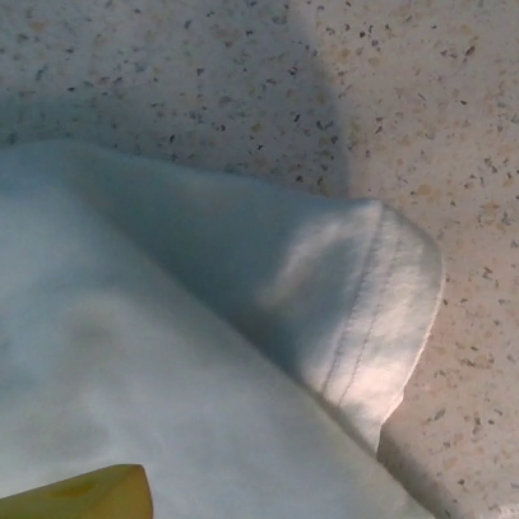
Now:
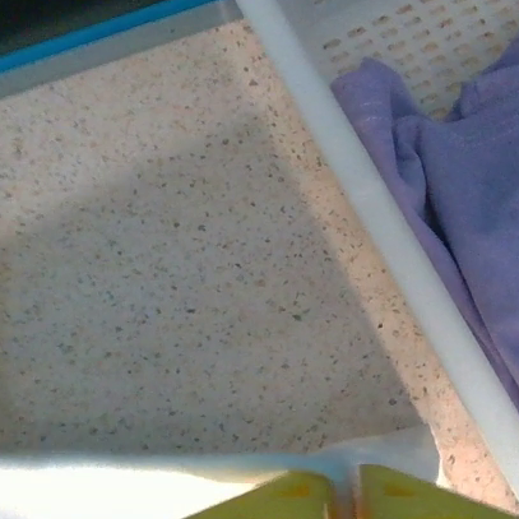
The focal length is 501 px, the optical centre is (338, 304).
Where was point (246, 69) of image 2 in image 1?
out of view
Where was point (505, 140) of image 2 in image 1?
out of view
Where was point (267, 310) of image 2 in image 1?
out of view
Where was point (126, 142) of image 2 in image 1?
out of view
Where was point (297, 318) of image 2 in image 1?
out of view
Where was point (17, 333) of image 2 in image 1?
out of view
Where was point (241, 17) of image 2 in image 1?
out of view
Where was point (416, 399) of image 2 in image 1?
out of view
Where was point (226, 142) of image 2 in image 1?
out of view
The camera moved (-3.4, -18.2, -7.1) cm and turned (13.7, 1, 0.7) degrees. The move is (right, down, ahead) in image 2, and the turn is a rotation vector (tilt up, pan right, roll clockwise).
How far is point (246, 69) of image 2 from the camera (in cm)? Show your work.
Match in image 1: out of view, so can't triangulate
Depth by eye ≈ 29.2 cm
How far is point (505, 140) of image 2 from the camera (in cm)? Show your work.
Match in image 1: out of view, so can't triangulate
Depth by eye ≈ 21.4 cm
